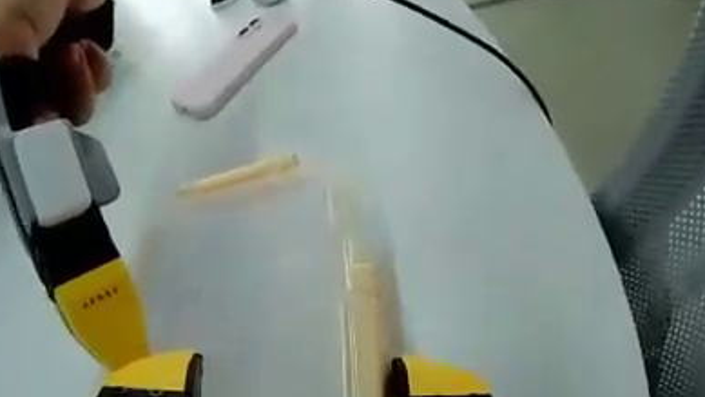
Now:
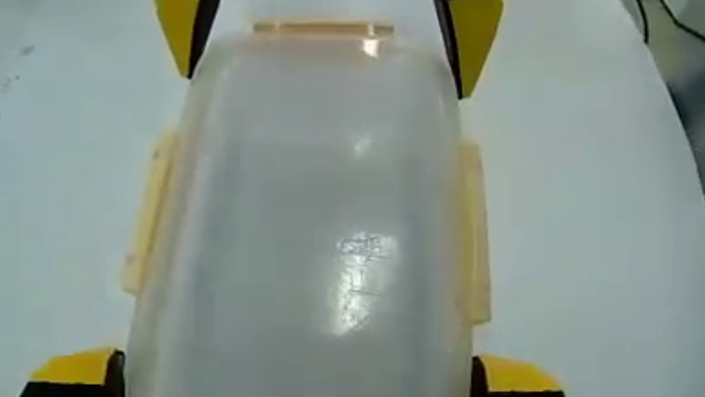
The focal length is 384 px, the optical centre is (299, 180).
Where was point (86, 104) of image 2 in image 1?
[7, 358]
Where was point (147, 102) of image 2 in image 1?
[32, 364]
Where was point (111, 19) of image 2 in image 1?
[20, 275]
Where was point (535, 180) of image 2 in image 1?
out of view
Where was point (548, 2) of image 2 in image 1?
[376, 157]
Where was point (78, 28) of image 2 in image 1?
[6, 281]
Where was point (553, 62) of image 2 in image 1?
[352, 274]
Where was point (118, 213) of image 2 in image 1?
out of view
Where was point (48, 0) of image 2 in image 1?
out of view
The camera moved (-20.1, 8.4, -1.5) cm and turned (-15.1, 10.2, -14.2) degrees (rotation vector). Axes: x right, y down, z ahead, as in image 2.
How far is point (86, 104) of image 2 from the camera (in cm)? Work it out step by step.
Same point in image 1: (7, 358)
Lens distortion: too large to triangulate
Estimated depth ≈ 24.9 cm
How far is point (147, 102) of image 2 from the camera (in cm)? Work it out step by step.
Same point in image 1: (32, 364)
Lens distortion: too large to triangulate
Estimated depth ≈ 24.1 cm
